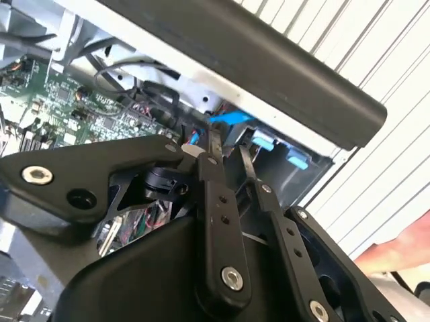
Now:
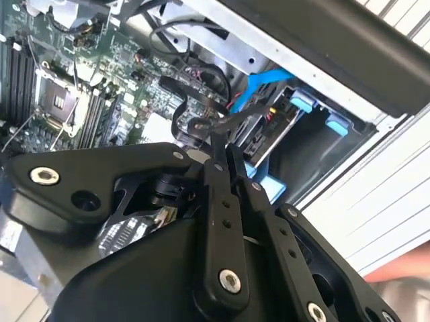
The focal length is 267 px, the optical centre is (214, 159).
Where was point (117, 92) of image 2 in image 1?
[55, 133]
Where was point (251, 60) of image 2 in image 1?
[205, 99]
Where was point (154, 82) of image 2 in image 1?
[99, 120]
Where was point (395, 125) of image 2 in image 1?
[348, 157]
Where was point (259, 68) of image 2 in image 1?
[212, 106]
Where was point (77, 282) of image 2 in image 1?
on the gripper
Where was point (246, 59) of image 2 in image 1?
[200, 97]
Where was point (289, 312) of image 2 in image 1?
on the gripper
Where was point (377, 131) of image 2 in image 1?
[334, 163]
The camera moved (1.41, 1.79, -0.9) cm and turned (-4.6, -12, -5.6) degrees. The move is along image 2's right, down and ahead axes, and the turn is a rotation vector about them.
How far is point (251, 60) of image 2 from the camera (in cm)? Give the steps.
Same point in image 1: (205, 99)
Lens distortion: small
Without the rotation = (205, 99) rotated by (4.6, 12, 5.6) degrees = (269, 77)
Shift in x = 269 - 251 = 18 px
Pixels from centre = 269 - 214 = 55 px
Depth = (focal length × move right - pixels from centre × move ahead) / shift = (267 × 1.41 - 55 × (-0.9)) / 18 = (376.47 - (-49.5)) / 18 = 425.97 / 18 = 23.7 cm
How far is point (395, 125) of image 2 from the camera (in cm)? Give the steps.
Same point in image 1: (348, 157)
Lens distortion: small
Without the rotation = (348, 157) rotated by (4.6, 12, 5.6) degrees = (428, 152)
Shift in x = 428 - 395 = 33 px
Pixels from centre = 428 - 214 = 214 px
Depth = (focal length × move right - pixels from centre × move ahead) / shift = (267 × 1.41 - 214 × (-0.9)) / 33 = (376.47 - (-192.6)) / 33 = 569.07 / 33 = 17.2 cm
